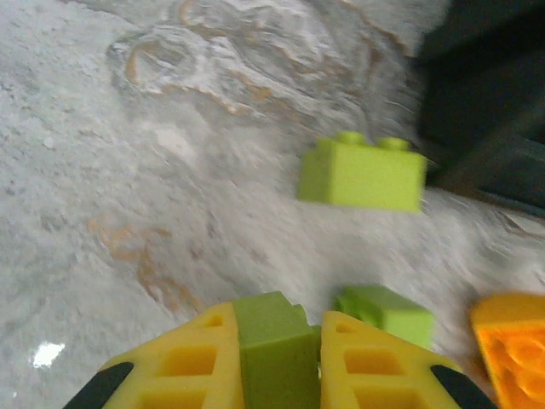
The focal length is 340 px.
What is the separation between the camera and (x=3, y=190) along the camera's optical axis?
10.5 cm

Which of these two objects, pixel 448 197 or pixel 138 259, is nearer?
pixel 138 259

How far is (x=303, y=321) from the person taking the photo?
0.082 metres

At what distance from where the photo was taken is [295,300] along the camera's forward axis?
13.3cm

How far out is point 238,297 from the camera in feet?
0.417

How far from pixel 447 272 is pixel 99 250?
14.4 cm

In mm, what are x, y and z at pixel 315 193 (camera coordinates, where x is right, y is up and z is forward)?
(13, 4, 113)

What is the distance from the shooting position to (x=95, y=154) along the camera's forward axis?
4.39 inches

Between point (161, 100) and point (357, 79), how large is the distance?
0.076 m

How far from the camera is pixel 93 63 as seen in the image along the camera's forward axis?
0.360ft

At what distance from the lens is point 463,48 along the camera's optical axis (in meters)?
0.116

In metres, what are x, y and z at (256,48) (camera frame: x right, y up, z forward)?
(-0.007, 0.058, 0.123)

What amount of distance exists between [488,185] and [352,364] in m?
0.078

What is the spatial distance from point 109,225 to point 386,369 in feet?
0.316

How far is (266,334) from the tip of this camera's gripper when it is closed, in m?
0.021

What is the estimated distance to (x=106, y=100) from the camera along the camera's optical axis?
111 mm

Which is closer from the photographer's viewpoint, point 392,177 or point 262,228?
point 392,177

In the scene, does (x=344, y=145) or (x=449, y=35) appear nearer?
(x=344, y=145)

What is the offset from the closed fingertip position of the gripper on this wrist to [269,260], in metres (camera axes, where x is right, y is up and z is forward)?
(-0.004, 0.014, 0.036)

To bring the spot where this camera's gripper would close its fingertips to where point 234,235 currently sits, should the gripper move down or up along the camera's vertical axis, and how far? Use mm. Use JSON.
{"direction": "up", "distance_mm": 24}

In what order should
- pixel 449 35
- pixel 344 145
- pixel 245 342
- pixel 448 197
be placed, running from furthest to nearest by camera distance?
pixel 448 197
pixel 449 35
pixel 344 145
pixel 245 342

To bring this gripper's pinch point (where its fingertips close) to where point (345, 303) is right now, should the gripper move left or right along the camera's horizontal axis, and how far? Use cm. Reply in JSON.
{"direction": "right", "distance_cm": 2.5}

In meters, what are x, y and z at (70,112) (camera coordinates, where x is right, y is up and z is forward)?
(-0.068, 0.030, 0.109)

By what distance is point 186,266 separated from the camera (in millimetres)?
121

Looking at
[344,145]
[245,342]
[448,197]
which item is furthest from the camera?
[448,197]

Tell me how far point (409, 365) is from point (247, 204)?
0.079 metres

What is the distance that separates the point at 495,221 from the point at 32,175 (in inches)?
7.48
